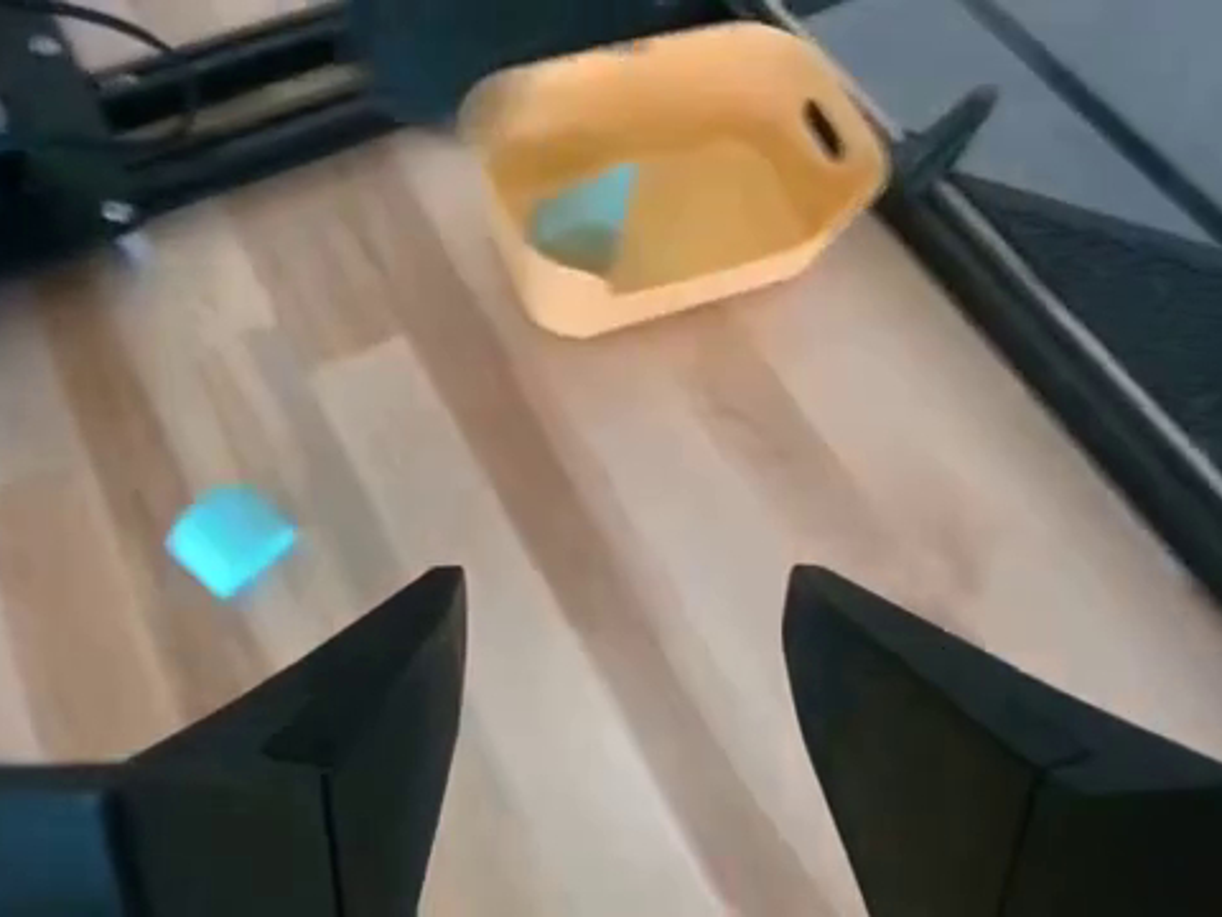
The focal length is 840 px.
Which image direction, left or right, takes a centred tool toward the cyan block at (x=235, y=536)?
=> left
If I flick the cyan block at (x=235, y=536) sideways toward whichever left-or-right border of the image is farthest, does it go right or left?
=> right
